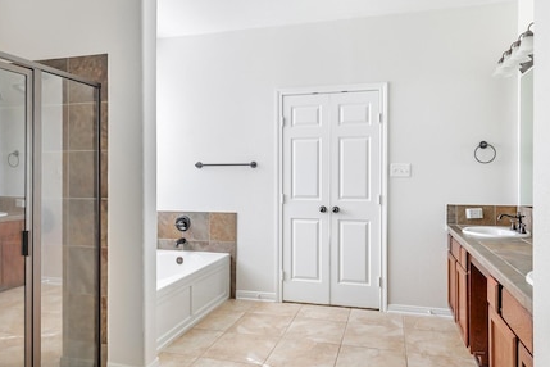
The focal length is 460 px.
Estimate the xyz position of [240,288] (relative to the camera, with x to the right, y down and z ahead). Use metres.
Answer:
(-0.34, 1.01, 4.52)

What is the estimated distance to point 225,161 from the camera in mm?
4494

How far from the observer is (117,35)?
2.61 metres

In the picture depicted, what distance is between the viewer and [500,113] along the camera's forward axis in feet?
12.7

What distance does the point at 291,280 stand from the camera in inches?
174

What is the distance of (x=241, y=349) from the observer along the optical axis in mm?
3268

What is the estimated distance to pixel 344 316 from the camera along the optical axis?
404cm

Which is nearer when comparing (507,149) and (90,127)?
(90,127)

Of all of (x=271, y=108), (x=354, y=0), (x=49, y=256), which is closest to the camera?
(x=49, y=256)

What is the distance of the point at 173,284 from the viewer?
3.40 m

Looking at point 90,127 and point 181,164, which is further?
point 181,164

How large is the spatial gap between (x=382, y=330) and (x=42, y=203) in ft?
8.74

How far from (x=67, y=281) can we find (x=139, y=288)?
393mm

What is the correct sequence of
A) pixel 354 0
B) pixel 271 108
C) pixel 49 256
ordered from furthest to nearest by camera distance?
pixel 271 108, pixel 354 0, pixel 49 256

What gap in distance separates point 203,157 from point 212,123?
1.14ft

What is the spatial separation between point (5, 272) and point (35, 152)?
60 cm

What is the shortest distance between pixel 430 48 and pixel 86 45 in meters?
2.84

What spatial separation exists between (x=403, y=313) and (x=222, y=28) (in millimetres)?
3098

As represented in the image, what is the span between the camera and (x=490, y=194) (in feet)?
12.9

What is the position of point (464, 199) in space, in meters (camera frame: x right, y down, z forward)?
(1.61, 0.13, 3.98)

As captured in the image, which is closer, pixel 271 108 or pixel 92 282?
pixel 92 282

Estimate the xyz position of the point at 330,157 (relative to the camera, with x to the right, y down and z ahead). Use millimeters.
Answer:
(507, -251, 4266)

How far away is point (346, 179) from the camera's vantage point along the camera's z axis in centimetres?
423
